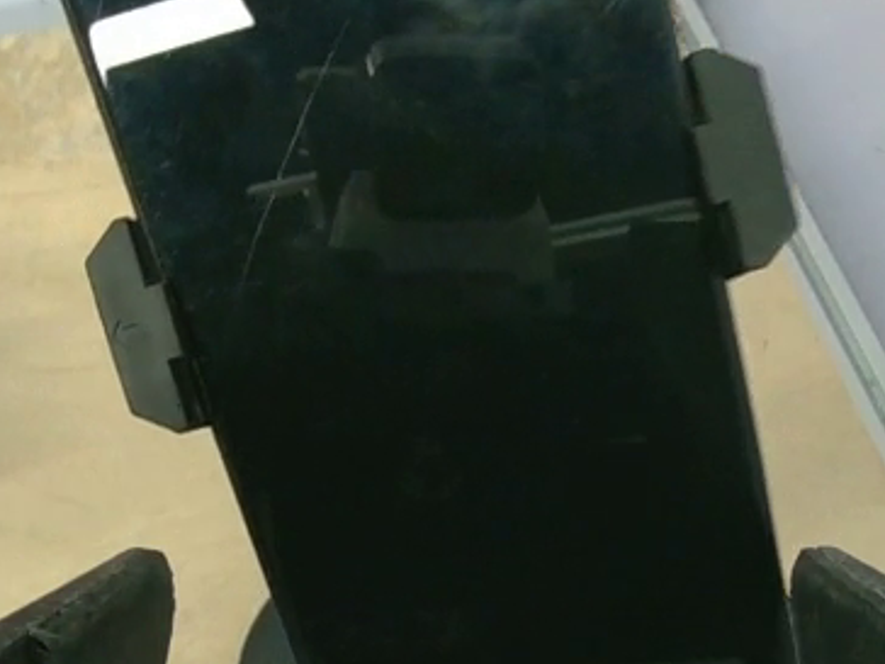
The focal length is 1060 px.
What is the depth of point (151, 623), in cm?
14.1
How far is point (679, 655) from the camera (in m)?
0.151
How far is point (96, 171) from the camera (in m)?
0.479
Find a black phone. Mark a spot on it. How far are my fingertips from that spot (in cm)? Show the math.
Where the fingertips would meet: pixel (480, 568), depth ≈ 15.0 cm
Black phone: pixel (375, 27), depth ≈ 12.6 cm
Ahead = object depth - fingertip depth = 12.6 - 15.0 = -2.4 cm
Right of the fingertips ≈ -1.2 cm
Down from the fingertips ≈ -6.7 cm
Straight-line distance = sqrt(ahead^2 + right^2 + down^2) = sqrt((-2.4)^2 + (-1.2)^2 + (-6.7)^2) = 7.2 cm
